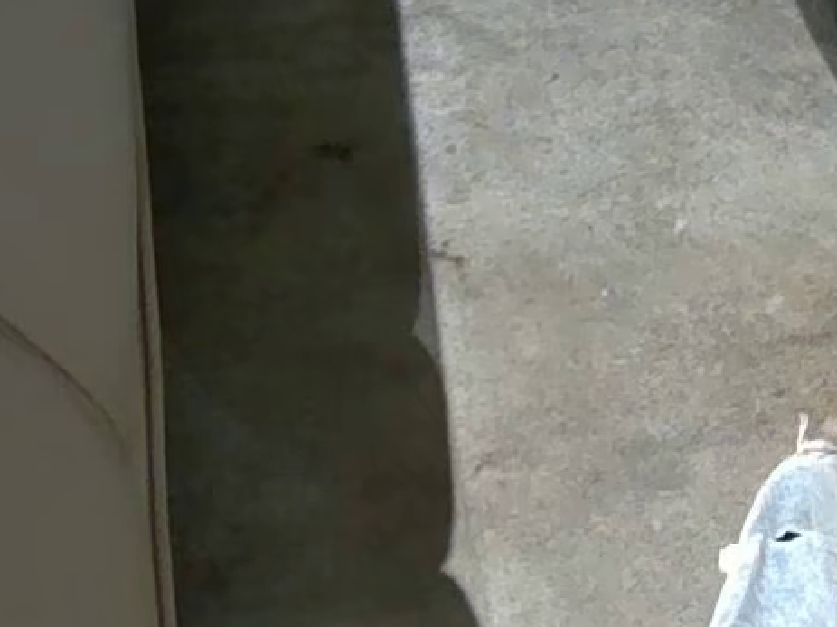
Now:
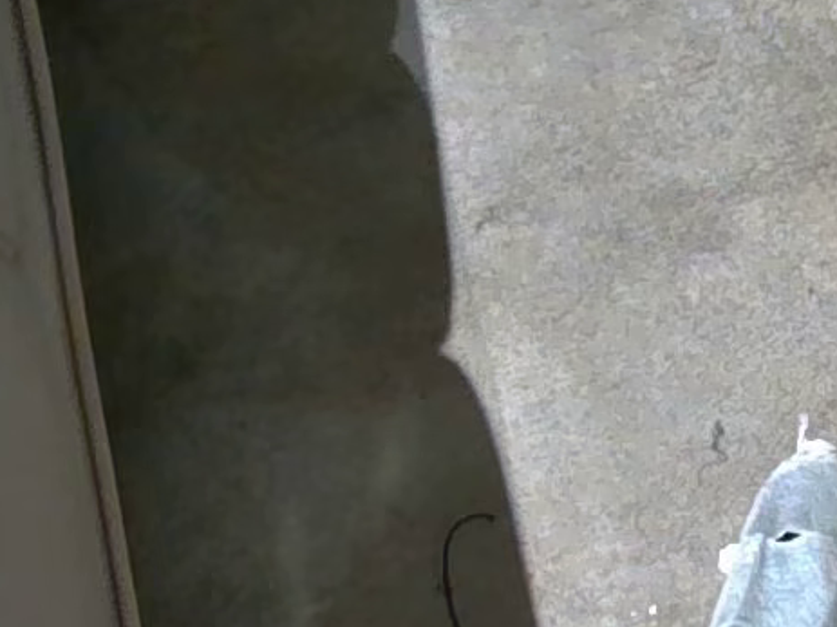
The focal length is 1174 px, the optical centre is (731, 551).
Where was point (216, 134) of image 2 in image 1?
[262, 396]
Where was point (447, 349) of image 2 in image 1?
[447, 568]
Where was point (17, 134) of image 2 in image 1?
[138, 367]
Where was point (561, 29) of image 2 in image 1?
[550, 320]
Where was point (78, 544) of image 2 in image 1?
out of view
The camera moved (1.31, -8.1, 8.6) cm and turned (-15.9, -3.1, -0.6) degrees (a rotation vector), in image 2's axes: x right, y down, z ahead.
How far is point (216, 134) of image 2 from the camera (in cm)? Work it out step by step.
In image 1: (262, 396)
Lens distortion: small
Corrected for the turn = (262, 396) rotated by (15.9, 3.1, 0.6) degrees = (304, 45)
Shift in y = 45 − 134 = -89 px
Pixels from centre = 45 − 551 = -506 px
Depth = (focal length × move down − pixels from centre × move ahead) / shift = (1174 × (-8.1) − (-506) × 8.6) / (-89) = (-9509.4 − (-4351.6)) / (-89) = -5157.8 / (-89) = 58.0 cm
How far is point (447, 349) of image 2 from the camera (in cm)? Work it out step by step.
In image 1: (447, 568)
Lens distortion: small
Corrected for the turn = (447, 568) rotated by (15.9, 3.1, 0.6) degrees = (507, 234)
Shift in y = 234 − 349 = -115 px
Pixels from centre = 234 − 551 = -317 px
Depth = (focal length × move down − pixels from centre × move ahead) / shift = (1174 × (-8.1) − (-317) × 8.6) / (-115) = (-9509.4 − (-2726.2)) / (-115) = -6783.2 / (-115) = 59.0 cm
